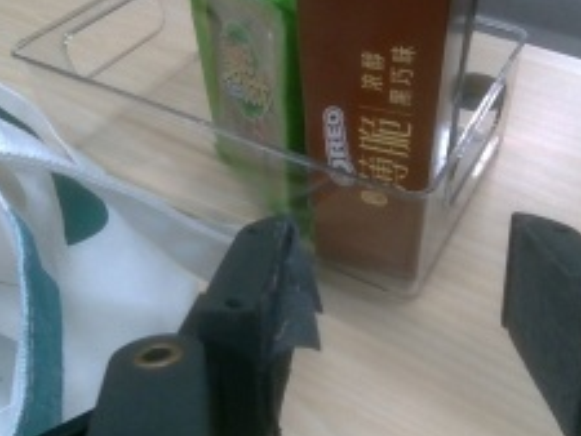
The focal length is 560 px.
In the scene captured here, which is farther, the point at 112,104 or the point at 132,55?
the point at 132,55

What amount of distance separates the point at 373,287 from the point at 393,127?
0.344ft

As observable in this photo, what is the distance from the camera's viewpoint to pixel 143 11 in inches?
20.53

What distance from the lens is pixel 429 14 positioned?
0.18 metres

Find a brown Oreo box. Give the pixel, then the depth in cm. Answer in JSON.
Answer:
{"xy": [383, 78], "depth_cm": 20.2}

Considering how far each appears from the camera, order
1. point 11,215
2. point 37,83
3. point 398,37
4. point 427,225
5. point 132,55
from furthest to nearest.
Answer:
point 132,55 > point 37,83 > point 427,225 > point 398,37 > point 11,215

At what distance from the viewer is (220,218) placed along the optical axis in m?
0.34

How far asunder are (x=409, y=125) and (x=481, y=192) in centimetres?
14.0

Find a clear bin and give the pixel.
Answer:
(140, 39)

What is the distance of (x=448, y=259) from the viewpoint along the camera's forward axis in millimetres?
300

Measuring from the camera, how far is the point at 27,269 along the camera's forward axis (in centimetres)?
14.6

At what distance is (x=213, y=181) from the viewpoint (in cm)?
35.7

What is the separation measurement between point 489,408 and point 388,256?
0.08 meters

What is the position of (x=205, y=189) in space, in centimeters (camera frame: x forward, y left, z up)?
(35.3, 5.1, 1.7)

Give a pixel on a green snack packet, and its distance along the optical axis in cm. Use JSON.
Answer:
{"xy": [244, 39], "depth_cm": 26.7}

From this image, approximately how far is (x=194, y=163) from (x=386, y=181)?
171 millimetres

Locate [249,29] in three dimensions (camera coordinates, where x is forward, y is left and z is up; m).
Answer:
(0.255, 0.018, 0.084)

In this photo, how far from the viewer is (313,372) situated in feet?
0.86

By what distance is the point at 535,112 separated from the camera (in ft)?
1.24

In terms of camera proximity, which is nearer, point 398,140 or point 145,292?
point 398,140
